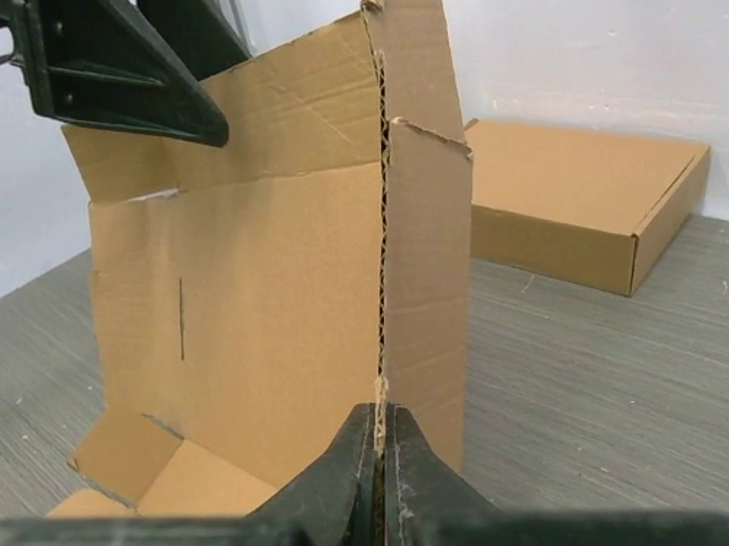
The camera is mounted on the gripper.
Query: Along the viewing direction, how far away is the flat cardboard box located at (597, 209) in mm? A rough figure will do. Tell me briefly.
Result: The flat cardboard box located at (597, 209) has a depth from the camera of 485 mm.
